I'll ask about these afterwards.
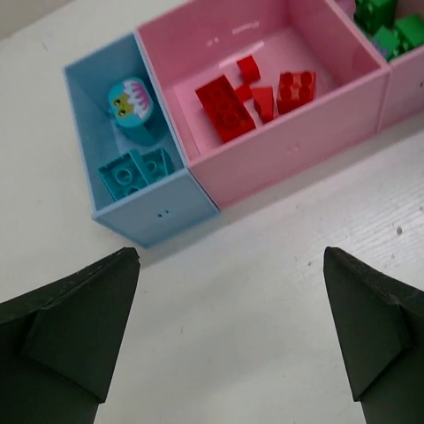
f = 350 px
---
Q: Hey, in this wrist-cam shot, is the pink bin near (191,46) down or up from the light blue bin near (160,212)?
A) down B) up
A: B
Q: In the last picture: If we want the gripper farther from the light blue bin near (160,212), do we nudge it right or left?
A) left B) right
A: B
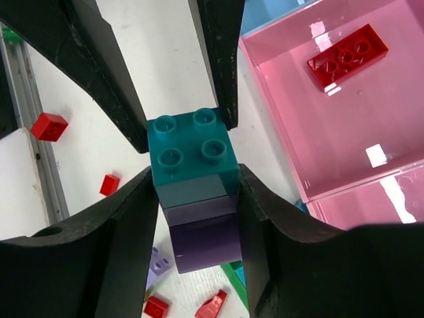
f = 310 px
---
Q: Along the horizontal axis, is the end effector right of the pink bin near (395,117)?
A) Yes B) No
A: B
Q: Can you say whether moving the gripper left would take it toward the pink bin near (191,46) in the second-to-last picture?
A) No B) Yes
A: B
